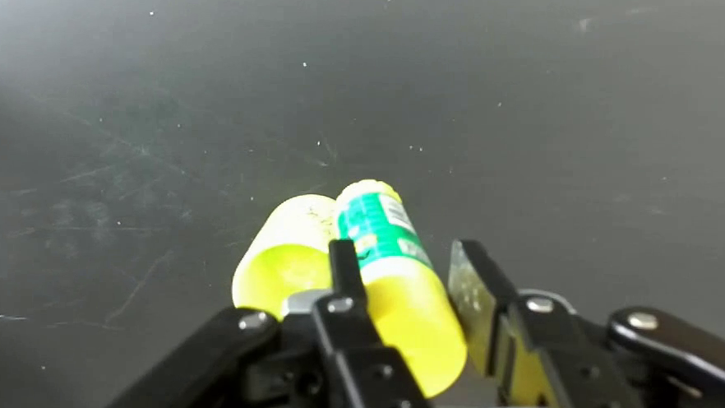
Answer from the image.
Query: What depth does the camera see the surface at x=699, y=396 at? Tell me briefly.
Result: 114 mm from the camera.
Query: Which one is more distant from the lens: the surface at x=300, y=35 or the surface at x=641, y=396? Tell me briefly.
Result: My answer is the surface at x=300, y=35.
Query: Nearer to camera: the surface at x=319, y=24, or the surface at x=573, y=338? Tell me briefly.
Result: That would be the surface at x=573, y=338.
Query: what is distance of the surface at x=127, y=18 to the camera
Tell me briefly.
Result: Depth: 444 mm.
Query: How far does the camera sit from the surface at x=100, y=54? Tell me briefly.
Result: About 454 mm.
